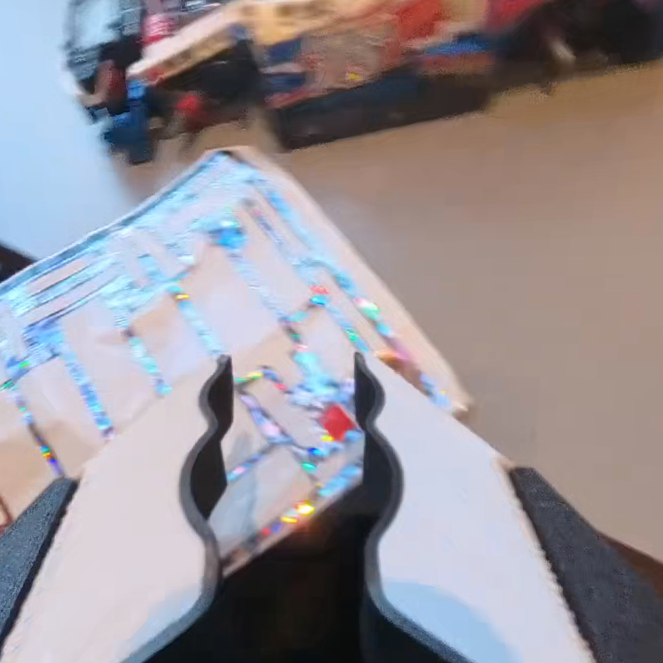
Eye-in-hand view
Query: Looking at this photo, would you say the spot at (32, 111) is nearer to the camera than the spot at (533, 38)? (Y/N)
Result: N
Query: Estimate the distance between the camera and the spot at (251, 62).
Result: about 10.8 inches
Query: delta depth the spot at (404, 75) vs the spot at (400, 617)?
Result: about 7.7 inches
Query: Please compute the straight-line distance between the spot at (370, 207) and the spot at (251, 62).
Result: about 3.7 inches
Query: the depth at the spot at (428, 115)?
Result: about 10.5 inches
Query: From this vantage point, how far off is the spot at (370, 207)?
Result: about 9.7 inches
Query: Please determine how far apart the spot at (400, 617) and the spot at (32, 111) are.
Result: about 13.3 inches
